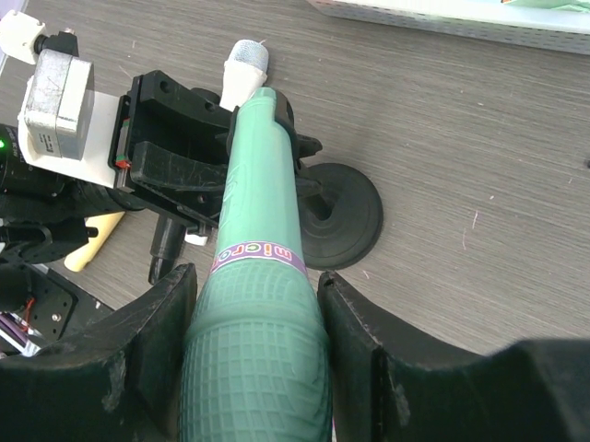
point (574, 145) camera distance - 37 centimeters
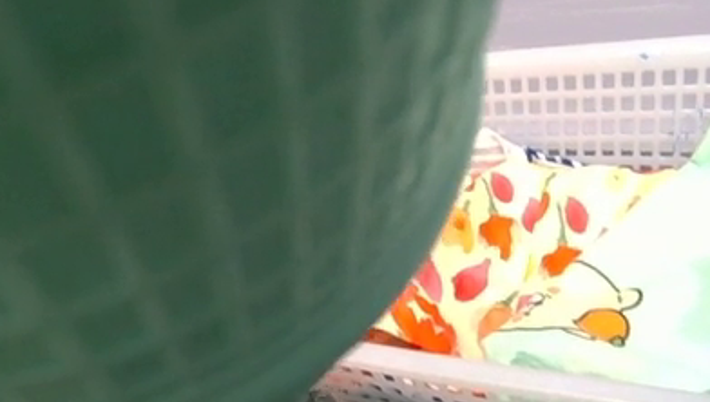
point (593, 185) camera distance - 48 centimeters
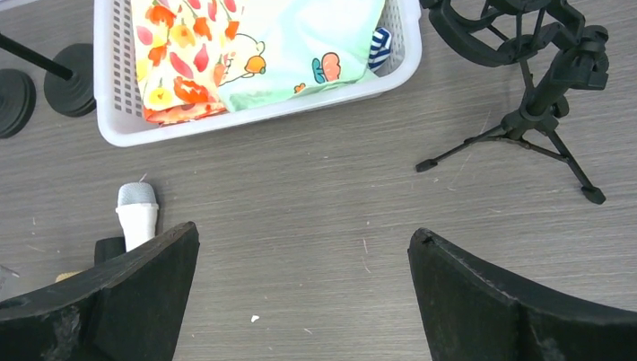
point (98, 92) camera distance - 42 centimeters
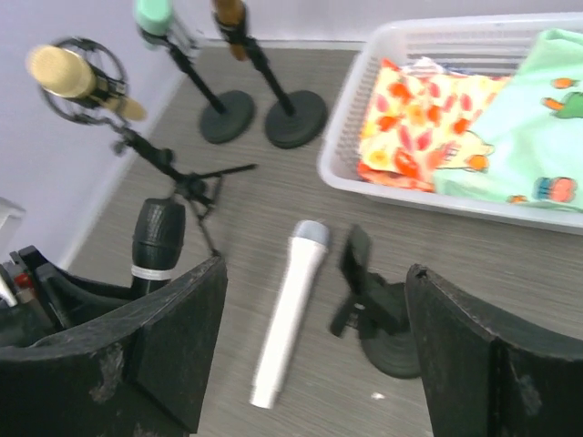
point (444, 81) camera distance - 51 centimeters
